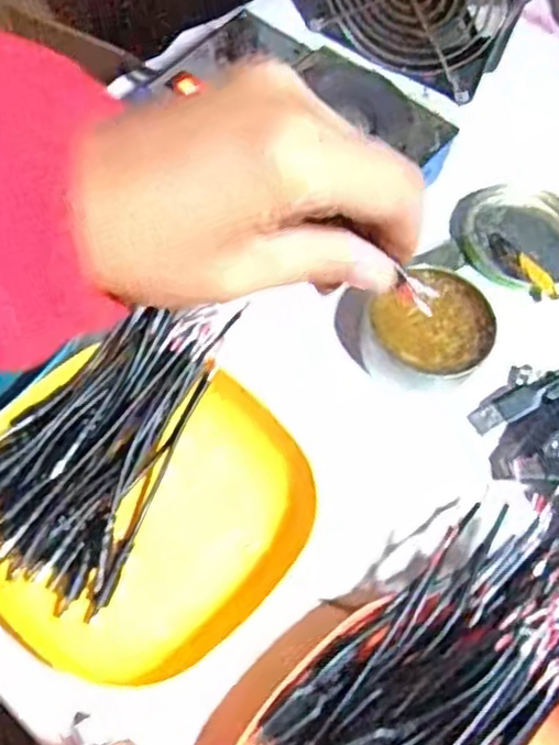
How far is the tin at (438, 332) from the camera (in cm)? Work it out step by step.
Opposite edges: (361, 333), (497, 333)
Actual span ≈ 6.8 cm
Apparent span = 497 − 361 = 136 px
Focal length ≈ 800 px
Distance from the camera = focal length × actual span / apparent span = 800 × 6.8 / 136 = 40.0 cm
